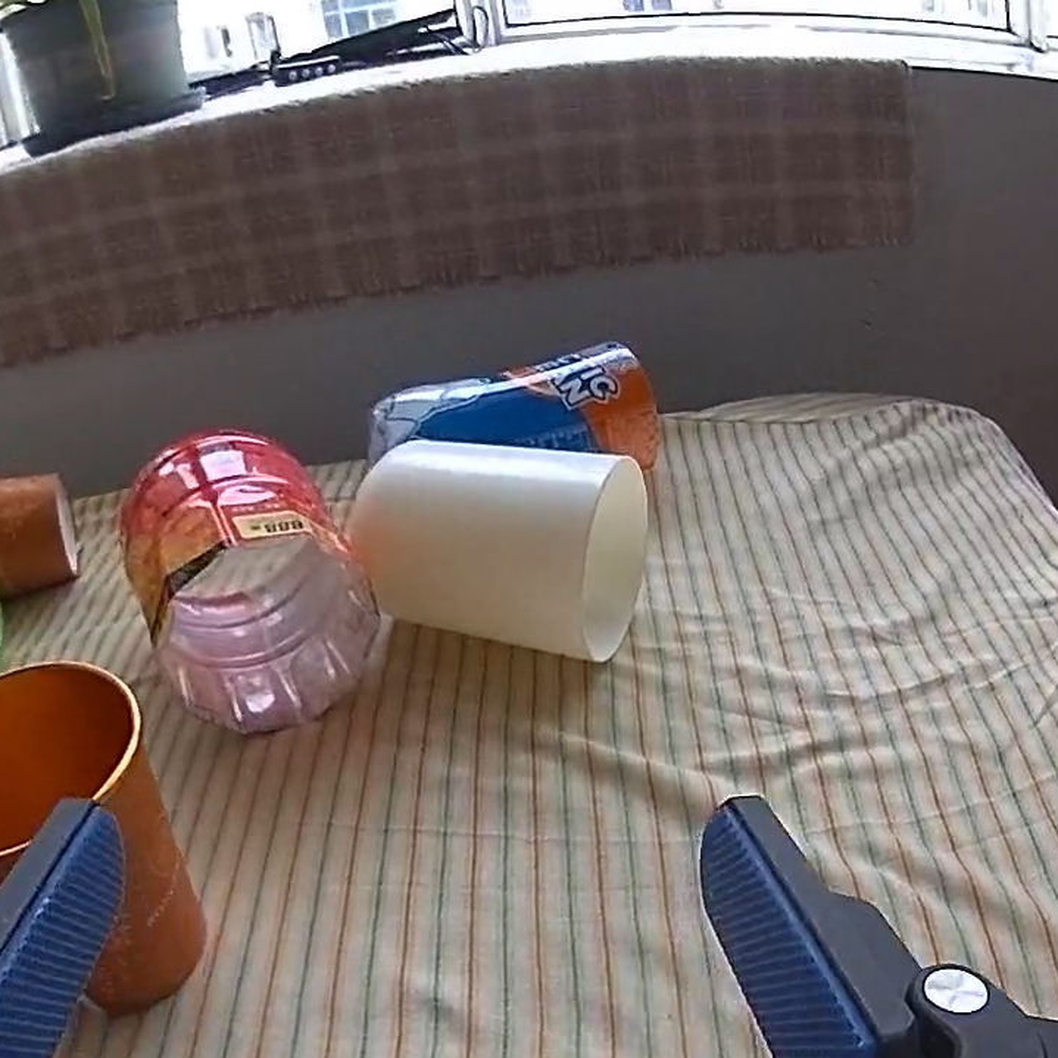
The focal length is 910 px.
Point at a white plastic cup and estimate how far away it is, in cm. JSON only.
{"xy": [483, 540], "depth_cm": 30.6}
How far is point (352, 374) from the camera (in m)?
0.577
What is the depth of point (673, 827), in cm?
25.9
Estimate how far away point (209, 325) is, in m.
0.562
